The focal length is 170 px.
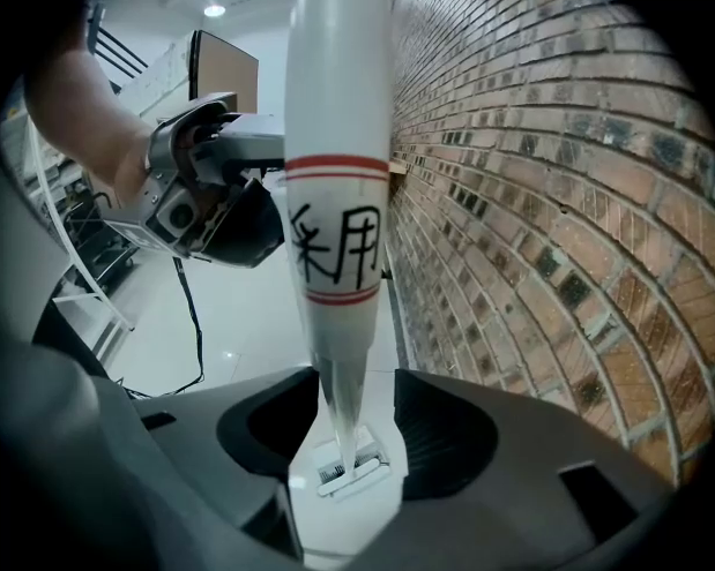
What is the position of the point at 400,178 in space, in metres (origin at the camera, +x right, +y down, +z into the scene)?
(0.323, -0.809, 1.166)

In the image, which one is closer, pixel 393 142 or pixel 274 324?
pixel 274 324

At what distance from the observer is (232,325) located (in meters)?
0.840

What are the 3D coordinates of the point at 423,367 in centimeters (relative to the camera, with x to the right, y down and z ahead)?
(25.4, 31.6, 61.0)

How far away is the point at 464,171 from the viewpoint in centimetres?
43.0

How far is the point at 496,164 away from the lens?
0.303 meters

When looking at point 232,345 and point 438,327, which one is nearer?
point 438,327

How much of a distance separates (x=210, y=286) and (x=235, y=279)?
19.0 centimetres

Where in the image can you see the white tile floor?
(253, 325)

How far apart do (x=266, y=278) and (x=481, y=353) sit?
125.2cm

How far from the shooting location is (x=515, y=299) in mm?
270

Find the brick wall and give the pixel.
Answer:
(546,201)

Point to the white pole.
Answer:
(337, 164)

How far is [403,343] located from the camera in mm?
807

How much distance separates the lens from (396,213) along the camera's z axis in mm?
1203

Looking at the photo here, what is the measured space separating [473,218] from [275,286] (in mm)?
1126

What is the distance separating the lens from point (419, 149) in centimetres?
78.2

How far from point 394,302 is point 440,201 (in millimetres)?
638

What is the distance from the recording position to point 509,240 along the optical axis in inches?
11.39
